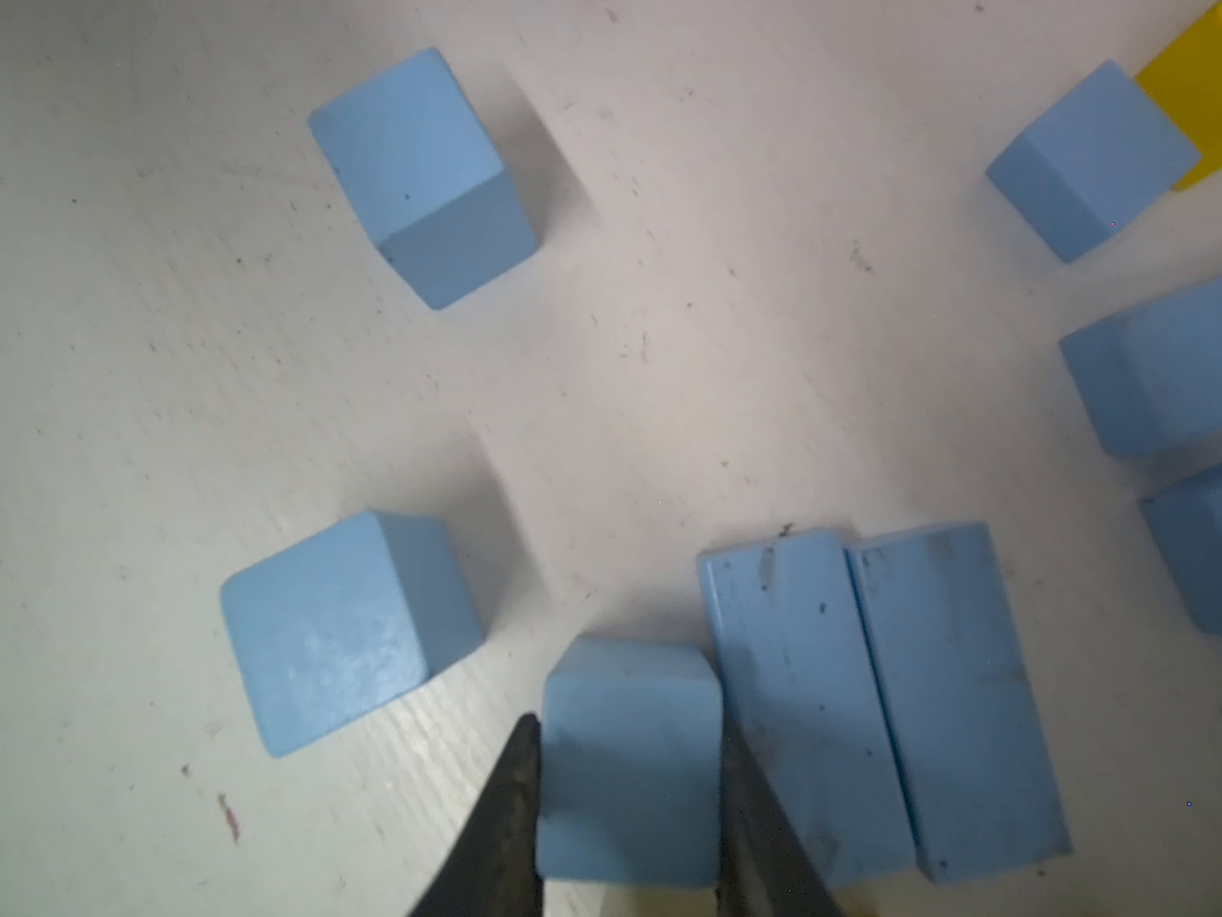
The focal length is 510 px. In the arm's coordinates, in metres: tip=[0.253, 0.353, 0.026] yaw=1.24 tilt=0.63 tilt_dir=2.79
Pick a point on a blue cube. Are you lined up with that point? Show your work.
Blue cube: pixel (631, 795)
Spot straight below the gripper: (638, 748)
Error right in the image ≈ -0.001 m
Error up in the image ≈ -0.003 m
Image right, in the arm's axes = (cos(yaw), sin(yaw)) = (cos(1.24), sin(1.24)) = (0.325, 0.946)
Image up, in the arm's axes = (-sin(yaw), cos(yaw)) = (-0.946, 0.325)
Move = error right × image right + error up × image up = -0.001 × (0.325, 0.946) + (-0.003) × (-0.946, 0.325) = (0.003, -0.002) m
New position = tip + move = (0.253, 0.353) + (0.003, -0.002) = (0.256, 0.351) m
Length of the move = √(0.003² + (-0.002)²) = 0.004 m
Lined up (within 0.02 m)? 0.004 < 0.02, so yes
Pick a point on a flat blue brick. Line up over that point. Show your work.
Flat blue brick: pixel (793, 698)
Spot straight below the gripper: (638, 748)
Error right in the image ≈ 0.031 m
Error up in the image ≈ 0.006 m
Image right, in the arm's axes = (cos(yaw), sin(yaw)) = (cos(1.24), sin(1.24)) = (0.325, 0.946)
Image up, in the arm's axes = (-sin(yaw), cos(yaw)) = (-0.946, 0.325)
Move = error right × image right + error up × image up = 0.031 × (0.325, 0.946) + 0.006 × (-0.946, 0.325) = (0.004, 0.031) m
New position = tip + move = (0.253, 0.353) + (0.004, 0.031) = (0.257, 0.384) m
Length of the move = √(0.004² + 0.031²) = 0.031 m
Lined up before the move (within 0.02 m)? 0.031 ≥ 0.02, so no
